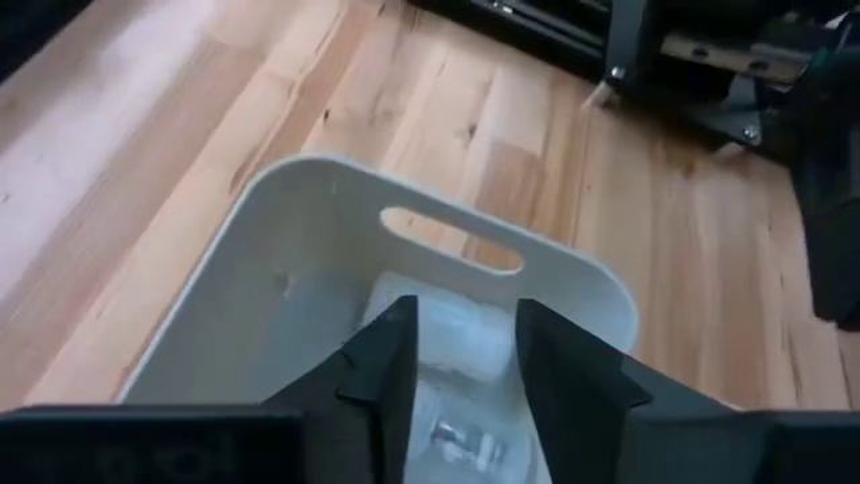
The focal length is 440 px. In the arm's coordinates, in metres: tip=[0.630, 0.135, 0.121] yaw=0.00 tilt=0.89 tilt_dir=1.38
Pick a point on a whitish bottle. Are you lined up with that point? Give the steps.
Whitish bottle: pixel (450, 335)
Where the gripper would land if lowered straight down: (402, 401)
Offset right in the image ~ 0.014 m
Offset up in the image ~ 0.023 m
Image right, in the arm's axes = (cos(yaw), sin(yaw)) = (cos(0.00), sin(0.00)) = (1.000, 0.000)
Image up, in the arm's axes = (-sin(yaw), cos(yaw)) = (0.000, 1.000)
Move = offset right * image right + offset up * image up = 0.014 * (1.000, 0.000) + 0.023 * (0.000, 1.000) = (0.014, 0.023) m
Goal = tip + move = (0.630, 0.135) + (0.014, 0.023) = (0.644, 0.158) m
Length of the move = sqrt(0.014**2 + 0.023**2) = 0.027 m
Lined up (within 0.02 m)? 0.027 >= 0.02, so no
